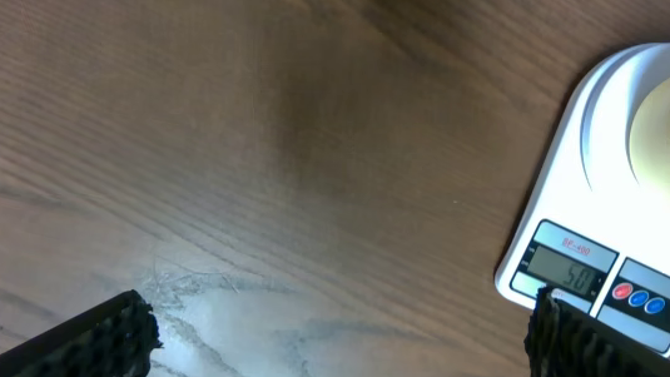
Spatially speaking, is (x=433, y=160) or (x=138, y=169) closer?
(x=138, y=169)

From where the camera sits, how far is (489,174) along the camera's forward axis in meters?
0.293

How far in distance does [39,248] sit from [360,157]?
21.1 centimetres

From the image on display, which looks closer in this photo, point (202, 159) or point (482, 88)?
point (202, 159)

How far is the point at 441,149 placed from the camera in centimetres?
28.8

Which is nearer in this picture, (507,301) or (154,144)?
(154,144)

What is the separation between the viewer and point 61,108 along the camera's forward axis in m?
0.256

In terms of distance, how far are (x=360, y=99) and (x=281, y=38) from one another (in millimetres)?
67

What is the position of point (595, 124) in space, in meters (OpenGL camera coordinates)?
(0.176, 0.043, -0.267)

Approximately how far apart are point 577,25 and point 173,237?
1.088 feet

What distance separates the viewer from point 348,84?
27.9 cm

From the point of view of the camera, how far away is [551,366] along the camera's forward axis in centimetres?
9.1

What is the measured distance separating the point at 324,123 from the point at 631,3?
26.2 cm

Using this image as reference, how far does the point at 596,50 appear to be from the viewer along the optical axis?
304mm

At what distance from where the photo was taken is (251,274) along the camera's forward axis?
272 mm

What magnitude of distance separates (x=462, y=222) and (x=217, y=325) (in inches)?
7.17

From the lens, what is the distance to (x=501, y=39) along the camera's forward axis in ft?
0.963

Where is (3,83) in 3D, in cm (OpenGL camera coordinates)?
(-20.5, 6.5, -25.2)

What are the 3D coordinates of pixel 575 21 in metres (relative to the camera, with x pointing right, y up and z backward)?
(0.184, 0.128, -0.301)

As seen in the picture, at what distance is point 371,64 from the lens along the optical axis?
11.06 inches

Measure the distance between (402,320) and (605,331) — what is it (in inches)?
8.63
